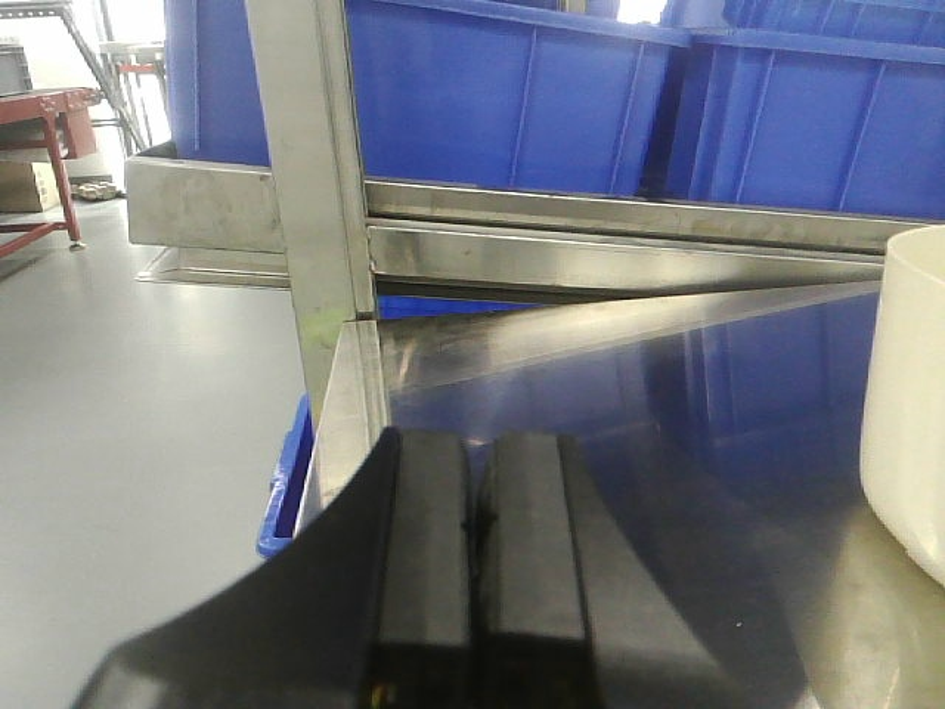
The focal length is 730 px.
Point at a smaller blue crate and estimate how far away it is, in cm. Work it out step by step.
Position in the image: (795, 121)
Endpoints: (804, 207), (819, 38)
Span in pixels = sqrt((819 - 804)**2 + (207 - 38)**2) = 170 px
True span ~ 14.5 cm
Distance = focal length * true span / span in pixels = 730 * 14.5 / 170 = 62.3 cm
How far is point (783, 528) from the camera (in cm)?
29.1
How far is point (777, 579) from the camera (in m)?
0.27
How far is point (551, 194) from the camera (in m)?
0.62
